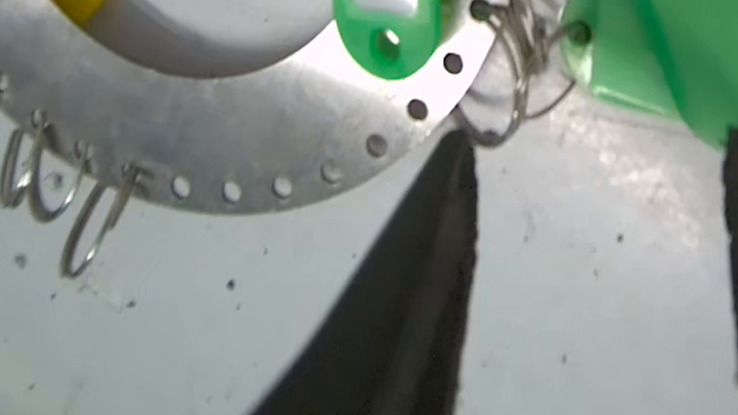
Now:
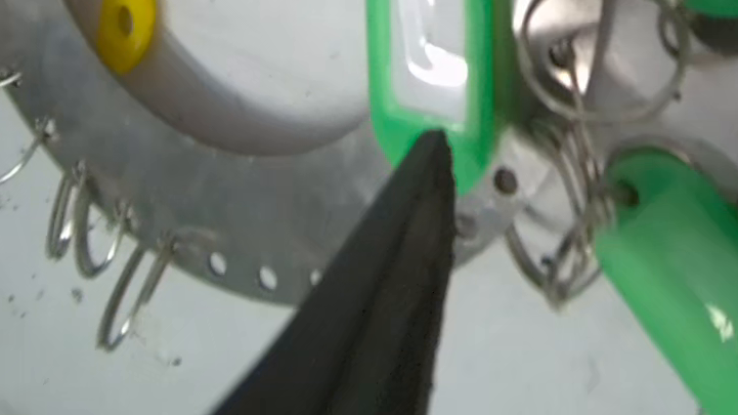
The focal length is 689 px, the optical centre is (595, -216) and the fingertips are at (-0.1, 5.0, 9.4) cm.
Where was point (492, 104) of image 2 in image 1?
out of view
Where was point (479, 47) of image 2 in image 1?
out of view
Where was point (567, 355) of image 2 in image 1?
[507, 212]
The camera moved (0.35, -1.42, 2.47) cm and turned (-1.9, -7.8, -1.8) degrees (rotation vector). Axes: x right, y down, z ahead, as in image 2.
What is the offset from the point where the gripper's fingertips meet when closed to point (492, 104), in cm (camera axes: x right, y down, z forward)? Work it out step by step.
In image 1: out of view, so can't triangulate
Depth by eye ≈ 10.3 cm
Right of the camera ≈ -1.5 cm
Down from the camera ≈ 4.5 cm
From the fingertips = (right, down, depth) - fingertips = (-1.5, 4.5, 10.3) - (-0.1, 5.0, 9.4) = (-1.4, -0.5, 0.9) cm
Would the fingertips close on that exact spot? maybe
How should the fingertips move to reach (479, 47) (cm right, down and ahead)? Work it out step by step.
In image 1: out of view, so can't triangulate
Depth by eye ≈ 10.0 cm
Right of the camera ≈ -1.7 cm
Down from the camera ≈ 3.6 cm
From the fingertips = (right, down, depth) - fingertips = (-1.7, 3.6, 10.0) - (-0.1, 5.0, 9.4) = (-1.6, -1.4, 0.6) cm
Would the fingertips close on that exact spot? maybe
